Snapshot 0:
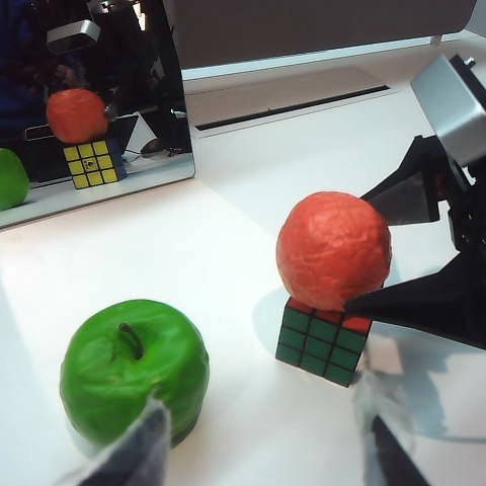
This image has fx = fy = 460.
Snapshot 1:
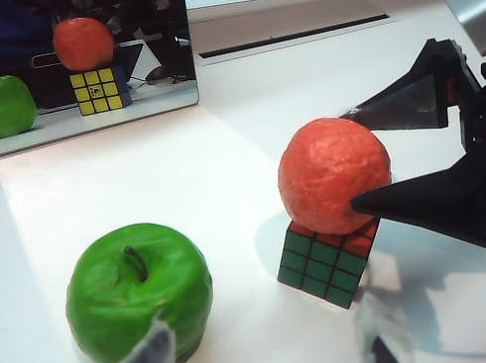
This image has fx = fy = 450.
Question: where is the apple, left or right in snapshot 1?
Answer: left

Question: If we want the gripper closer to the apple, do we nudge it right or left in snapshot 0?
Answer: left

